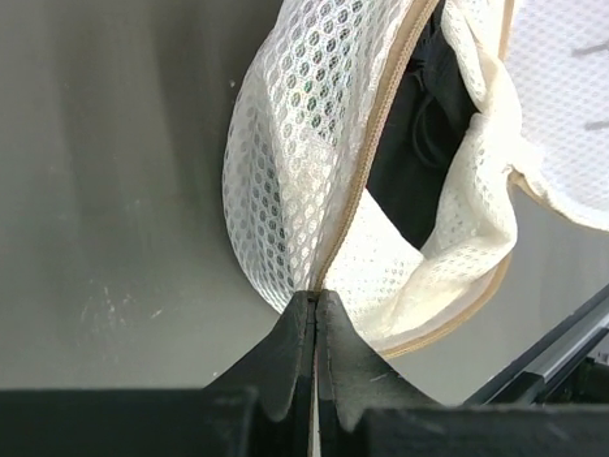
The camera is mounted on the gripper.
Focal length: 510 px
the spot at pixel (x=273, y=16) distance from viewpoint = 20.9 cm
the spot at pixel (x=190, y=328) distance from viewpoint = 20.0 cm
the spot at pixel (x=52, y=151) distance from viewpoint = 15.8 cm
the spot at pixel (x=569, y=314) distance from viewpoint = 51.0 cm
the spot at pixel (x=263, y=39) distance from viewpoint = 20.6 cm
